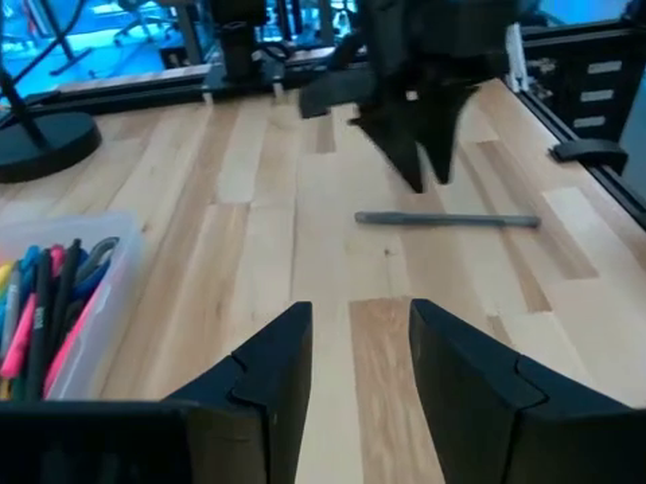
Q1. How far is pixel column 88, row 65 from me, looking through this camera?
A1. Around 352.1 cm.

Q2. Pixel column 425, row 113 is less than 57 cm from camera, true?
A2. Yes.

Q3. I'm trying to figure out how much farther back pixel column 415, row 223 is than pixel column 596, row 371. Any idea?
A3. Around 12.6 cm.

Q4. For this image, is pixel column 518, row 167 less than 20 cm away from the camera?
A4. No.

